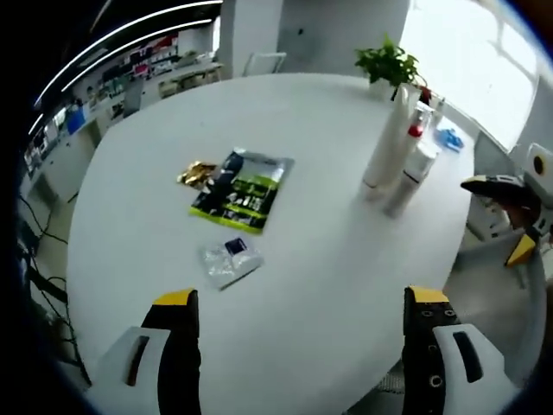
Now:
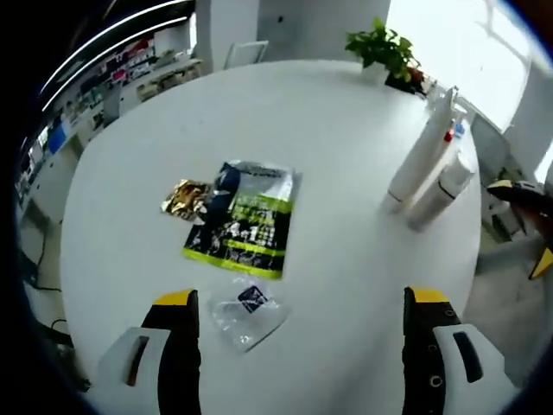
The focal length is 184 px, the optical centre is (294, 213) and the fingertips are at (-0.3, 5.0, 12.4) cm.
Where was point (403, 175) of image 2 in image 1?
[372, 164]
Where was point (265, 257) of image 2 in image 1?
[252, 218]
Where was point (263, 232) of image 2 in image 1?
[254, 200]
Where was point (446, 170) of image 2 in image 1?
[410, 159]
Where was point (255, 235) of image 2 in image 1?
[247, 202]
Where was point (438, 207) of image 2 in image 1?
[406, 191]
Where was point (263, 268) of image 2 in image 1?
[249, 226]
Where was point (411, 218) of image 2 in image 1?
[384, 204]
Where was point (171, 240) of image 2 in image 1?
[180, 204]
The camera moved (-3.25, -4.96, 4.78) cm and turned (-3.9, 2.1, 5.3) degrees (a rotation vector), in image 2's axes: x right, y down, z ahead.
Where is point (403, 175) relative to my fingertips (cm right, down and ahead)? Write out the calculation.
In image 1: (372, 164)
Lens distortion: too large to triangulate
Depth by eye ~ 17.9 cm
Right of the camera ~ 12.3 cm
Down from the camera ~ -4.2 cm
From the fingertips = (right, down, depth) - fingertips = (12.3, -4.2, 17.9) - (-0.3, 5.0, 12.4) = (12.6, -9.2, 5.5) cm
Is that point where the fingertips would close? no
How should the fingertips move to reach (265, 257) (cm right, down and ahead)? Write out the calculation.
In image 1: (252, 218)
Lens distortion: small
With the camera's turn undone = (252, 218) rotated by (3.9, -2.1, -5.3) degrees = (245, 210)
Shift in y = 210 - 257 = -47 px
Pixels from centre = 210 - 213 = -3 px
Depth = (focal length * move down - pixels from centre * move ahead) / shift = (184 * (-4.96) - (-3) * 4.78) / (-47) = (-912.64 - (-14.34)) / (-47) = -898.3 / (-47) = 19.1 cm
Right of the camera ~ -3.1 cm
Down from the camera ~ 4.7 cm
From the fingertips = (right, down, depth) - fingertips = (-3.1, 4.7, 19.1) - (-0.3, 5.0, 12.4) = (-2.8, -0.3, 6.7) cm
Is that point where the fingertips would close? no
